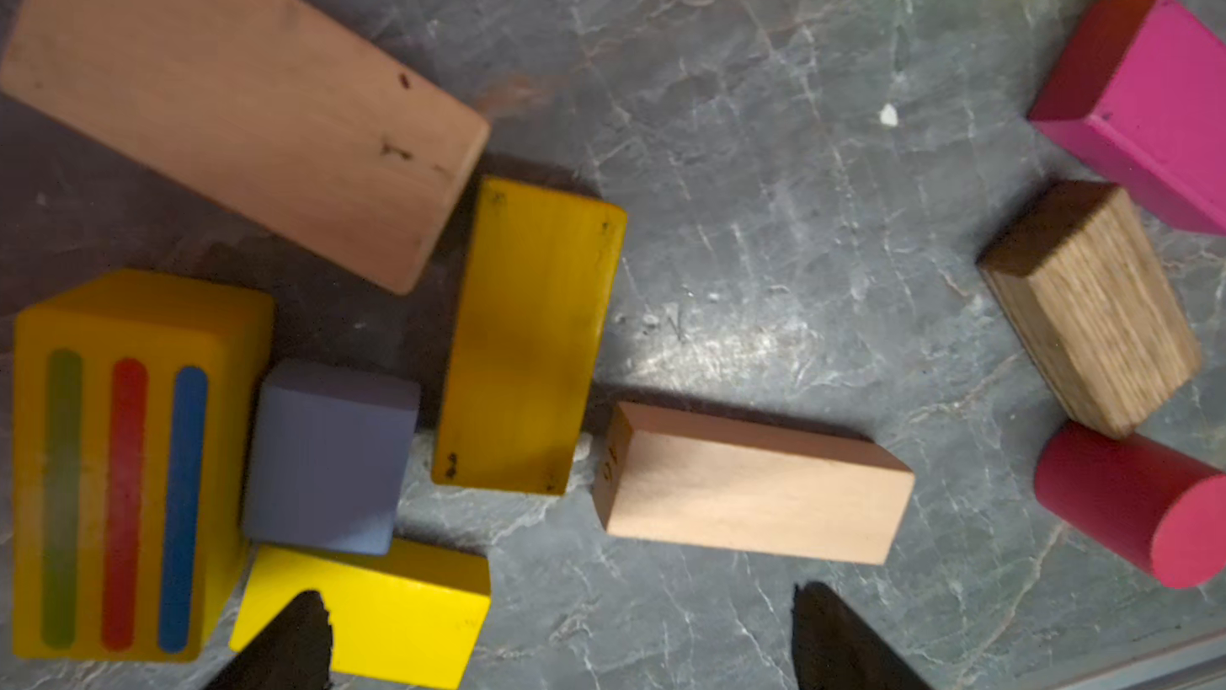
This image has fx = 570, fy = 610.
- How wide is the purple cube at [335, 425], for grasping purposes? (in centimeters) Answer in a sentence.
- The estimated width of the purple cube at [335, 425] is 2.8 cm.
